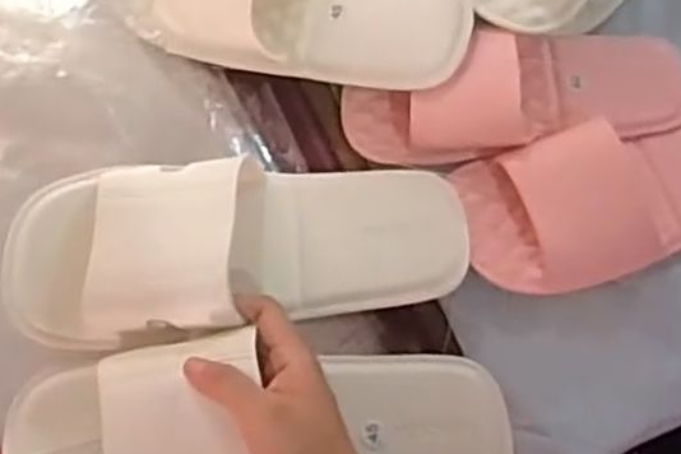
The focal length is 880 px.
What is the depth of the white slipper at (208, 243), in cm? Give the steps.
Opposite edges: (2, 279), (463, 208)
Real size parallel to the image plane ≈ 27.5 cm
Size in pixels = √((463 - 2)² + (279 - 208)²) = 466 px
Distance from the camera = focal length · real size / size in pixels = 880 · 27.5 / 466 = 51.9 cm
